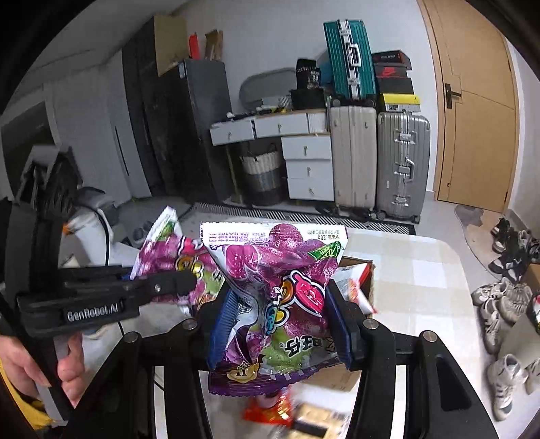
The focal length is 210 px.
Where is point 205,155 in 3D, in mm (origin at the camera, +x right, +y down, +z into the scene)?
(-659, -655, 1995)

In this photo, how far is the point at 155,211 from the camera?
7.873ft

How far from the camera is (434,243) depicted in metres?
0.412

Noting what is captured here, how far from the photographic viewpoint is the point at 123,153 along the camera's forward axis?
273.5cm

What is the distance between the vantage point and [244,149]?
1.965m

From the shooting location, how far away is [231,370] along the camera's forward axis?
0.312ft

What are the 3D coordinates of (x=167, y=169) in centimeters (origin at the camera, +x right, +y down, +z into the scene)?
(-134.2, -66.9, 245.9)

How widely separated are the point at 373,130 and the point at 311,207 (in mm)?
898

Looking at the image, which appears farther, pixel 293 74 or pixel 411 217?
pixel 293 74

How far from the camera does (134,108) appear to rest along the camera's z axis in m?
2.228

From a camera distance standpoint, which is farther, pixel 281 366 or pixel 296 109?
pixel 296 109

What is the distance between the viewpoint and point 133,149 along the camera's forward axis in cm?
258.4

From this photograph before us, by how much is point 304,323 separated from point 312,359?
2.3cm

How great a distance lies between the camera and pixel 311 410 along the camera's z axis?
174mm

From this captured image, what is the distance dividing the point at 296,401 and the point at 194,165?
229.7 cm

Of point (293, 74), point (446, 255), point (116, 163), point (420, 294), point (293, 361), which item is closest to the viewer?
point (293, 361)

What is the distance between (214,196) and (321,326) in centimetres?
222.9

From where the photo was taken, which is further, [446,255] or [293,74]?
[293,74]

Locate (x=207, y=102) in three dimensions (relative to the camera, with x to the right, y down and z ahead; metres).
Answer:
(-0.673, -1.254, 1.905)

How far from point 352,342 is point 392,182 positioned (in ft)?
5.272

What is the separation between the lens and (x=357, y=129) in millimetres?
1334

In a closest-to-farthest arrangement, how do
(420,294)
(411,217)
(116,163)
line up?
1. (420,294)
2. (411,217)
3. (116,163)

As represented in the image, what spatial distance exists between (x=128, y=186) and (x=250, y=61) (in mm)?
2842
